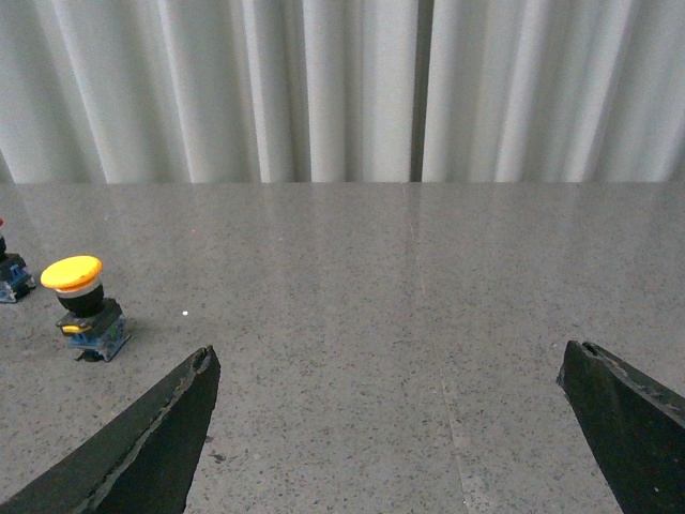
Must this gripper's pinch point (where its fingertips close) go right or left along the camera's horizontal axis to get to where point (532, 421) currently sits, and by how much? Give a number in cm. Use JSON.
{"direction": "right", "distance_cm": 11.9}

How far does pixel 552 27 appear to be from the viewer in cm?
57.7

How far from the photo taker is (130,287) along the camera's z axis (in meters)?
0.43

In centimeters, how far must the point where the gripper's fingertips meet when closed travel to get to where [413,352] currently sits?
25.0

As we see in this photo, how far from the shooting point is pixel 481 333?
36.1 centimetres

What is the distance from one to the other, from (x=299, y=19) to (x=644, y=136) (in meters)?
0.56

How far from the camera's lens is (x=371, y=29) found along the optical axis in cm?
58.9

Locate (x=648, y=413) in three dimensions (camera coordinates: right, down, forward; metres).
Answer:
(0.054, 0.027, 0.075)

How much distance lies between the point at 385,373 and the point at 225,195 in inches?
16.64

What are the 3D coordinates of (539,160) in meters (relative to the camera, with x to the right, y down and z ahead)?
(0.319, -0.165, 0.687)

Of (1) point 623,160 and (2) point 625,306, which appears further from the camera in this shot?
(1) point 623,160

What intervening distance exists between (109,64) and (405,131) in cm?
44.7

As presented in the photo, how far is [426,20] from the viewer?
581 millimetres

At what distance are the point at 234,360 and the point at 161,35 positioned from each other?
1.665 feet

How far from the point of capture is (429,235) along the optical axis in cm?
51.9

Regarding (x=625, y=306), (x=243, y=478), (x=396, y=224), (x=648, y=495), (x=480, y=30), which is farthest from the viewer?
(x=480, y=30)

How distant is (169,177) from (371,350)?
55.8cm

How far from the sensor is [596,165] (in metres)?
0.69

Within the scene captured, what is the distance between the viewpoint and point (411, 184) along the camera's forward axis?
67.0cm

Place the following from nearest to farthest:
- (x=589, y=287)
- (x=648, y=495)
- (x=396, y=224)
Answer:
(x=648, y=495) → (x=589, y=287) → (x=396, y=224)

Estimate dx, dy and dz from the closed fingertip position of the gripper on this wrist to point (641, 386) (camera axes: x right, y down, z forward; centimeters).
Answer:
(4.8, 0.1, -2.1)

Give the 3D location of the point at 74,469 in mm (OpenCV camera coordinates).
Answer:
(-40, 31, 63)

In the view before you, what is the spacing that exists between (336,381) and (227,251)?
0.783 ft

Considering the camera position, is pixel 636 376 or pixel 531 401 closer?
pixel 636 376

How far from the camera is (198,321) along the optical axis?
14.87 inches

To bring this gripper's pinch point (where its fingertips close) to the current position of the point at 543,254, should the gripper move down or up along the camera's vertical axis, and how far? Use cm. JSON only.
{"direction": "up", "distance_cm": 3.1}

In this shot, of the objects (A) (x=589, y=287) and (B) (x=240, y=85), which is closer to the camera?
(A) (x=589, y=287)
